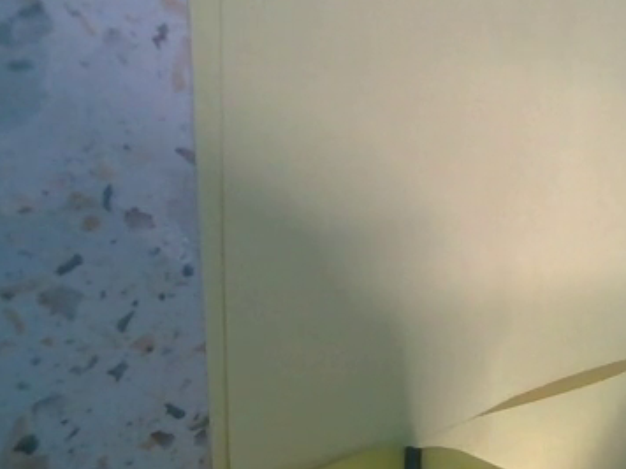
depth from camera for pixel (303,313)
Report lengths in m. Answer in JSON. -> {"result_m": 0.080}
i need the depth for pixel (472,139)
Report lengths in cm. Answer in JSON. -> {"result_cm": 8.6}
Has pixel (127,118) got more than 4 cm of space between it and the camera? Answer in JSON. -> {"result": true}
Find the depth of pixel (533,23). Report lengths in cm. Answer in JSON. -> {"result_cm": 8.6}
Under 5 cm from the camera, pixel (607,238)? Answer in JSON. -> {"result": false}
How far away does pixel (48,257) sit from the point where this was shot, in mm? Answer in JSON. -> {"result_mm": 65}
